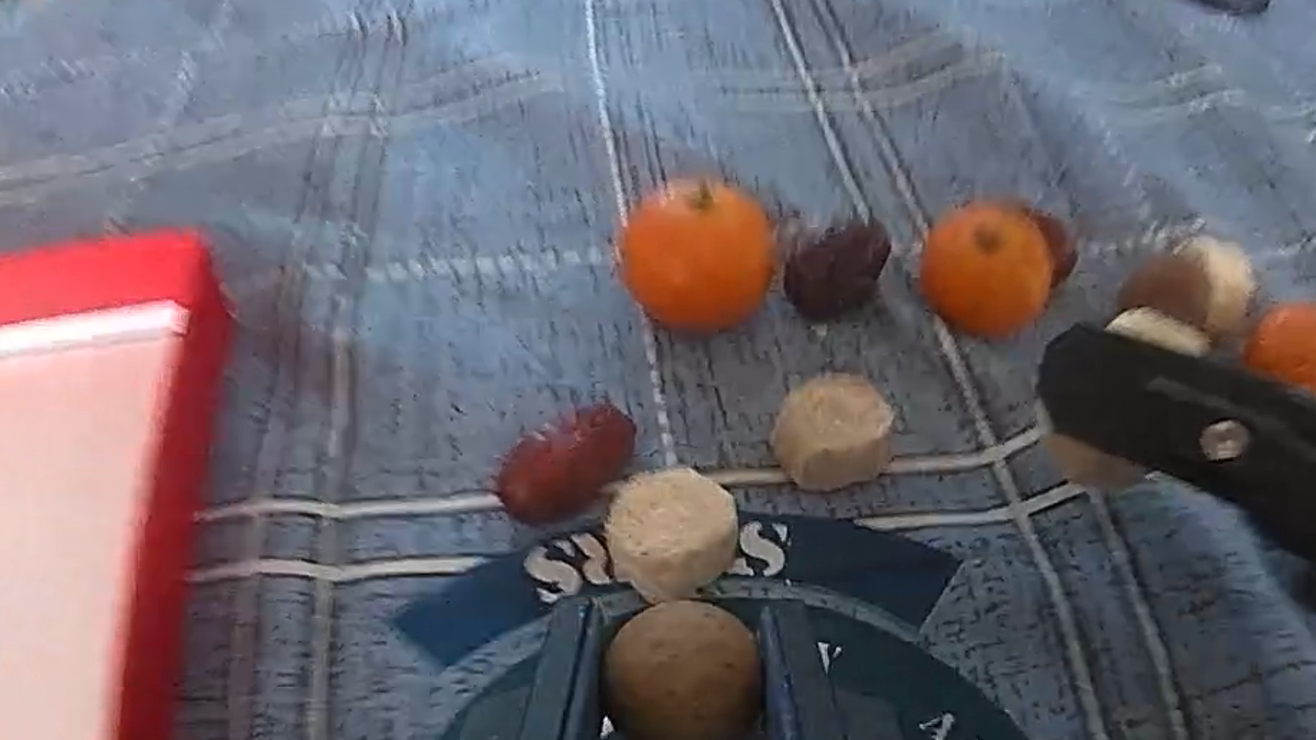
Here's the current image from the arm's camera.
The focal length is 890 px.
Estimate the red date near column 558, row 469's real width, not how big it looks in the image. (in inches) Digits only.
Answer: 0.7
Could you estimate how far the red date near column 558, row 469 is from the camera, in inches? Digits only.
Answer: 6.6
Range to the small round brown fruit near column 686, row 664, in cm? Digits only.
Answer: 11.0
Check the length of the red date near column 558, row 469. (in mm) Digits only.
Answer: 30
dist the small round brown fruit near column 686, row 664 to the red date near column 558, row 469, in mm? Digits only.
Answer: 66
